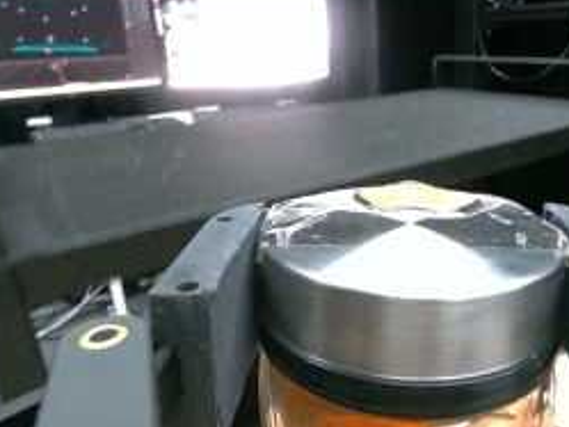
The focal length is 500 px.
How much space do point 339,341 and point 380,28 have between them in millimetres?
2013

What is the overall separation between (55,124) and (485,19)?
1346mm

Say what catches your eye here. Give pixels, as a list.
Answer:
- lid (414, 270)

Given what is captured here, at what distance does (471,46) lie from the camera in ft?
4.510

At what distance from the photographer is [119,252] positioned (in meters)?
0.166

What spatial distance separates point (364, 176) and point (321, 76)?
6.018 feet

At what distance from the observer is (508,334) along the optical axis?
76mm

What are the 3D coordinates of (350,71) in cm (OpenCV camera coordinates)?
(29.6, -62.3, 216.4)

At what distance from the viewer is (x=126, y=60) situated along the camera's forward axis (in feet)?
5.487

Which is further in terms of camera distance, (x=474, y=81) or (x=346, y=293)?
(x=474, y=81)

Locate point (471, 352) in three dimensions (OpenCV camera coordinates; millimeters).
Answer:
(30, 22, 76)

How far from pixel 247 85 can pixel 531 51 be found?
992 millimetres

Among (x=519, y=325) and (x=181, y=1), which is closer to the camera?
(x=519, y=325)

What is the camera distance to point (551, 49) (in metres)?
1.233

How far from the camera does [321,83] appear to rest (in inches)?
83.38

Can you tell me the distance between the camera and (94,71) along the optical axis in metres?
1.628

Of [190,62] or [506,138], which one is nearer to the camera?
[506,138]

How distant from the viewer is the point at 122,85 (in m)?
1.680
